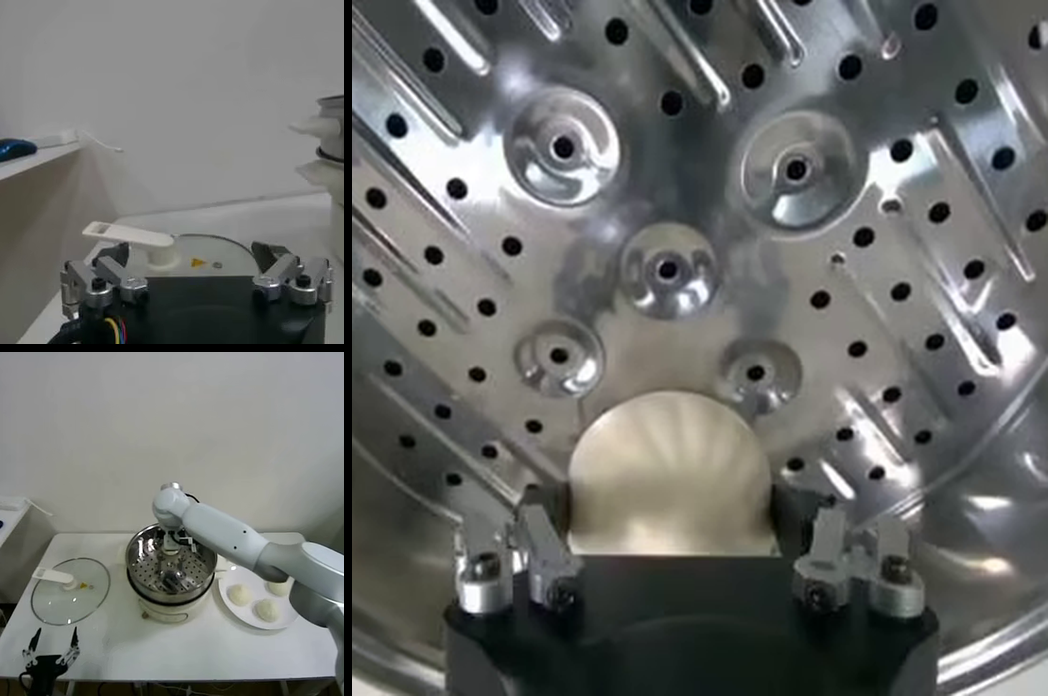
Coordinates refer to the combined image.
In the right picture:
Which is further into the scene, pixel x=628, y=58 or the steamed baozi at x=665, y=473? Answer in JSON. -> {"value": "steamed baozi at x=665, y=473"}
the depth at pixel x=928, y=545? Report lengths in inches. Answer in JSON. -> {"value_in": 9.4}
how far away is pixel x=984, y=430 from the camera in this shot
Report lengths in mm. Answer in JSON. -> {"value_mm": 240}
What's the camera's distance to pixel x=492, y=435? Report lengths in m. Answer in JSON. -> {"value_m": 0.237}
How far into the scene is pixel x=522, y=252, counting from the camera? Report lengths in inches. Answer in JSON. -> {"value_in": 8.0}
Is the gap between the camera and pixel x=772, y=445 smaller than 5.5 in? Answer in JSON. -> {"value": false}
